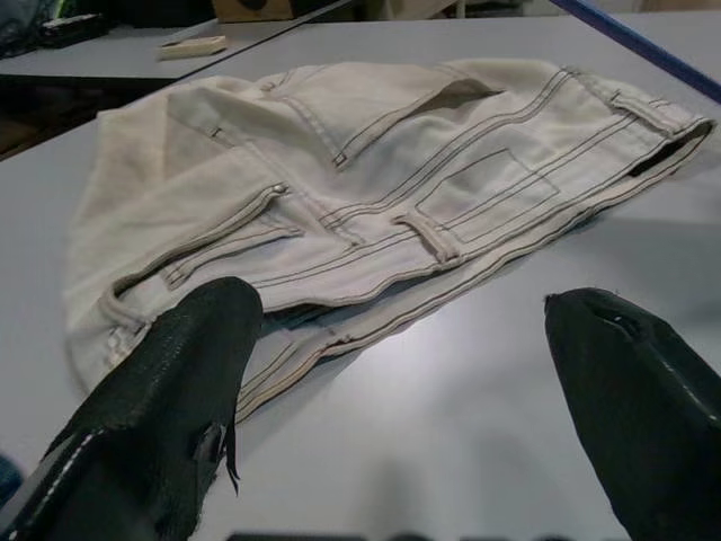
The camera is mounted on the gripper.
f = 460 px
the jeans at pixel (372, 169) distance from viewpoint:
0.298 m
camera proximity the surface at (205, 446) vs the surface at (285, 169):
the surface at (205, 446)
camera range to the surface at (322, 178):
0.298 m
distance camera to the surface at (533, 171):
0.304 m
camera-to-surface at (347, 180) distance:
0.297 m
